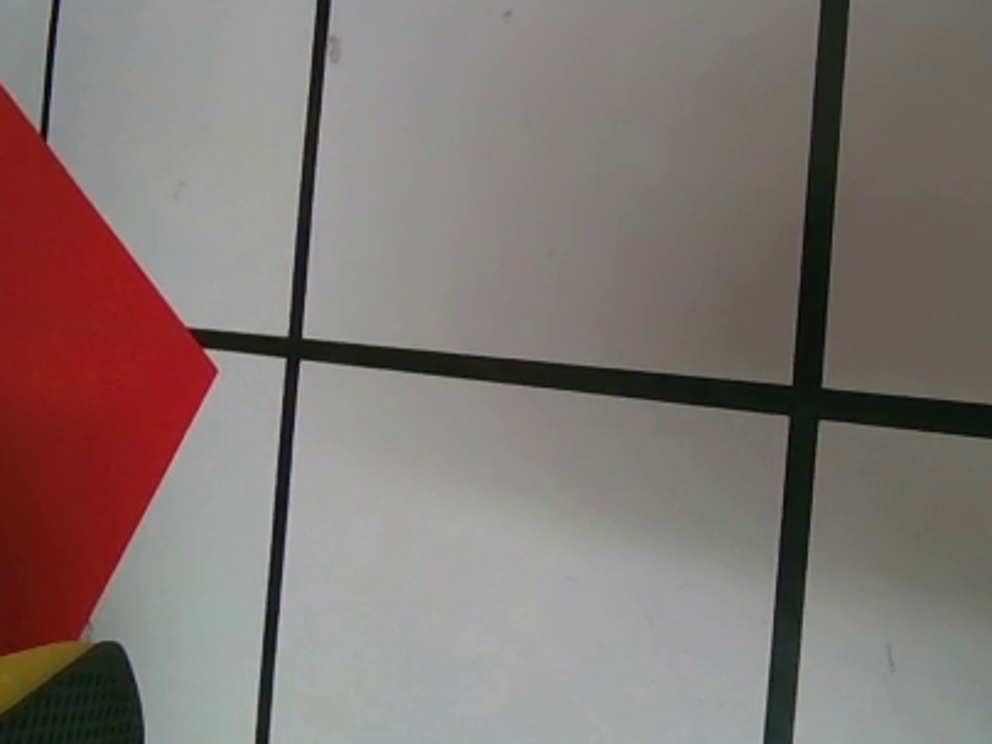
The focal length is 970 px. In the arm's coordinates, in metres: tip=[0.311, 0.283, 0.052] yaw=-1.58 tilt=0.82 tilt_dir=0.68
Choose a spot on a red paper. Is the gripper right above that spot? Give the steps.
Red paper: pixel (1, 386)
Going straight down, the gripper lands at: (773, 623)
Gap right in the picture ≈ -0.203 m
Gap up in the picture ≈ 0.042 m
Picture right, in the arm's axes = (cos(yaw), sin(yaw)) = (cos(-1.58), sin(-1.58)) = (-0.009, -1.000)
Picture up, in the arm's axes = (-sin(yaw), cos(yaw)) = (1.000, -0.009)
Move = gap right × picture right + gap up × picture up = -0.203 × (-0.009, -1.000) + 0.042 × (1.000, -0.009) = (0.044, 0.203) m
Target = tip + move = (0.311, 0.283) + (0.044, 0.203) = (0.355, 0.486) m
Distance to move = √(0.044² + 0.203²) = 0.208 m
Lined up (within 0.02 m)? 0.208 ≥ 0.02, so no
